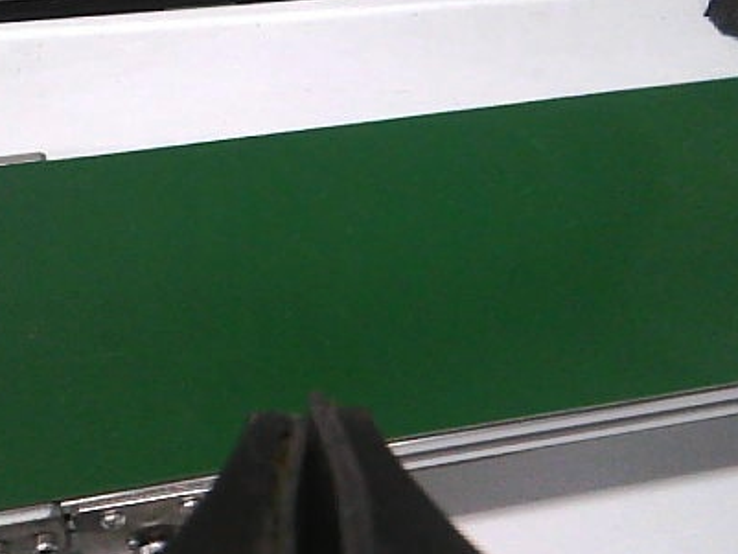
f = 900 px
What is the depth separation between the spot at (x=184, y=475) and the spot at (x=545, y=475), the farther of the two? Answer in m.
About 0.074 metres
Of the spot at (x=363, y=442) and the spot at (x=597, y=181), is the latter farther from the camera? (yes/no)
Yes
Guess how far the spot at (x=600, y=383) is from the lens. Answer in m.
About 0.319 metres
